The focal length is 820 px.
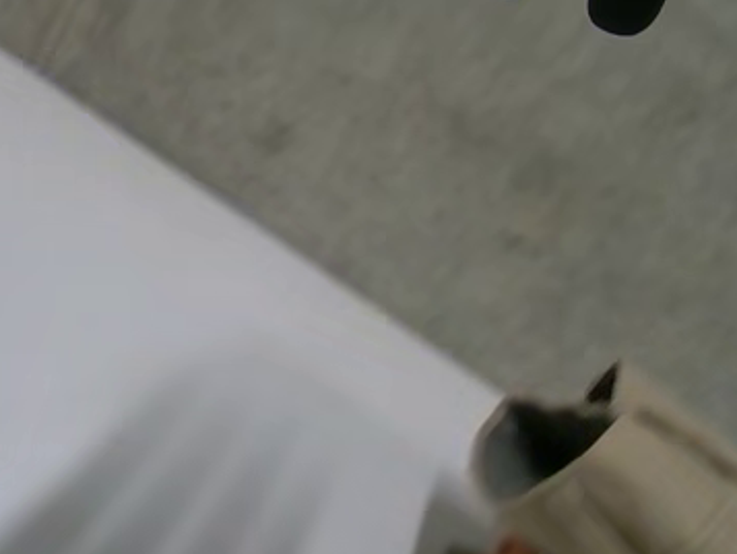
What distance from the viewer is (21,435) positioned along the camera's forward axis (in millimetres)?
314

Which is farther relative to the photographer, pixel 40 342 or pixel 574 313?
pixel 574 313

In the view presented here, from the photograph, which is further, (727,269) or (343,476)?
(727,269)

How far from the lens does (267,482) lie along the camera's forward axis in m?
0.387

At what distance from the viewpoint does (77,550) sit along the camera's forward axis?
11.39 inches

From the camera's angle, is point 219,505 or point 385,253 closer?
point 219,505

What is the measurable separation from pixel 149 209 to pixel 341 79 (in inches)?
7.30

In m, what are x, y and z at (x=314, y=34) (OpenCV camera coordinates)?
(-0.041, -0.185, 0.619)

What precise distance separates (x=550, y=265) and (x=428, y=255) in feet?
0.299

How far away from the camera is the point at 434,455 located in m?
0.509

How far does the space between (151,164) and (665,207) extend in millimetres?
377

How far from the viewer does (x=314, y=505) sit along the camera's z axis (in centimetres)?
39.8

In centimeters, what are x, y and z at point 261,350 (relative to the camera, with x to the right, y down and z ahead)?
(-6.4, 4.4, 48.3)

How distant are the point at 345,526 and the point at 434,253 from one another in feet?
0.975

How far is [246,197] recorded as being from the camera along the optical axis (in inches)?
26.16

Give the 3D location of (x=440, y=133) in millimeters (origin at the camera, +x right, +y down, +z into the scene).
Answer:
(53, -108, 627)

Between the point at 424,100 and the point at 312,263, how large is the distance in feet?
0.514

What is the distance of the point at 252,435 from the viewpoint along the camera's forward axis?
410mm

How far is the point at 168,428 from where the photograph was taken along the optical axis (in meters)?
0.373

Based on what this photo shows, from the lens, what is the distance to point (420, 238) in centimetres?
65.4

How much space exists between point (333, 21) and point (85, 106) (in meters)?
0.224
